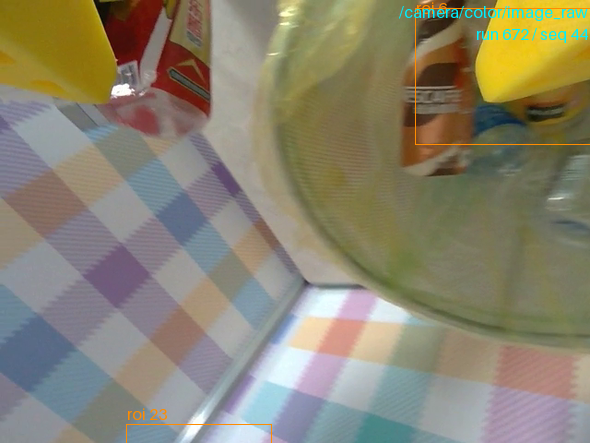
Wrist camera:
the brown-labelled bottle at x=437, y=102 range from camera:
281mm.
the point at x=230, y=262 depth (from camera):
856mm.
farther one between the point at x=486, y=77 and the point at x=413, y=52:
The point at x=413, y=52.
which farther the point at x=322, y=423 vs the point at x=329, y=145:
The point at x=322, y=423.
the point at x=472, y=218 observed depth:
328mm.
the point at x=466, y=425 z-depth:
472mm.
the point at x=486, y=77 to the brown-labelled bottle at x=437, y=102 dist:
209mm.
